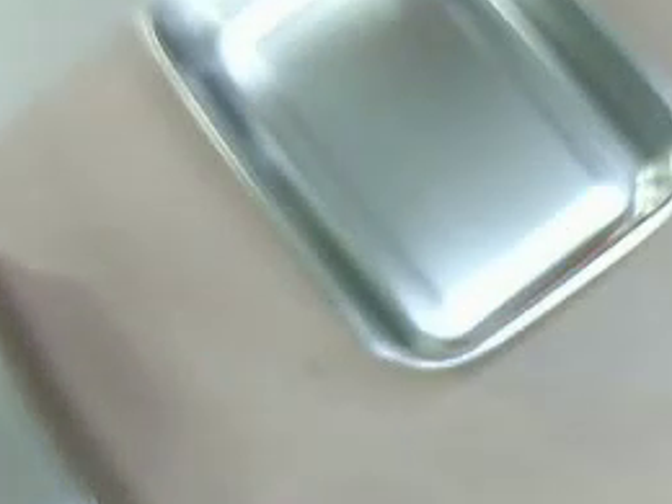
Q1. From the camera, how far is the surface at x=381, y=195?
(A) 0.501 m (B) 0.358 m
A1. (B)

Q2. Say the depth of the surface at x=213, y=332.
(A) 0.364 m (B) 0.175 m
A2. (A)

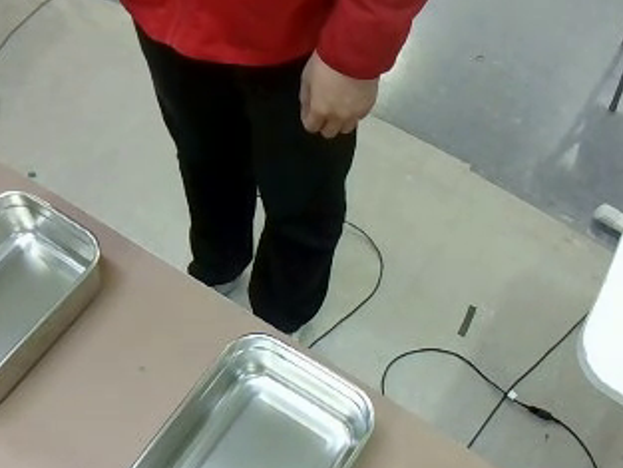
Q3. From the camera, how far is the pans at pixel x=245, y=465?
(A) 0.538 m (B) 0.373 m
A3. (A)

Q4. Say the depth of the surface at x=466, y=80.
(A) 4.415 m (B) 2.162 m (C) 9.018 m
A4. (B)

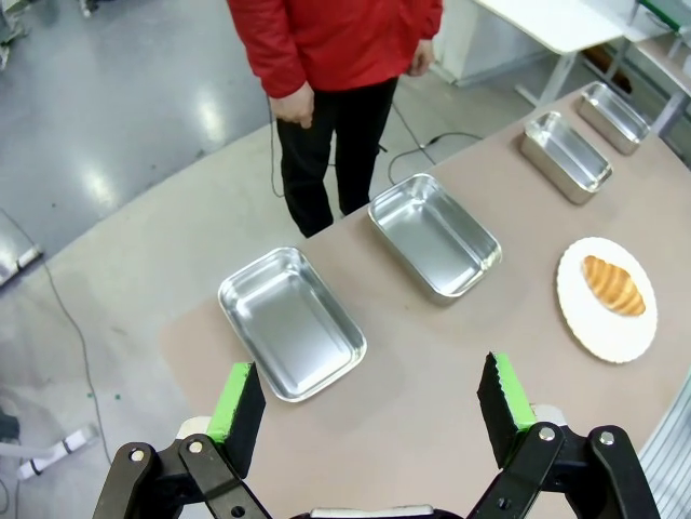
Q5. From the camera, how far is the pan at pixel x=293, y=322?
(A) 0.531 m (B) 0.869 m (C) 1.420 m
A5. (A)

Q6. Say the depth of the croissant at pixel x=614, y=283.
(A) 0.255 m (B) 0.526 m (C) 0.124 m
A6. (B)

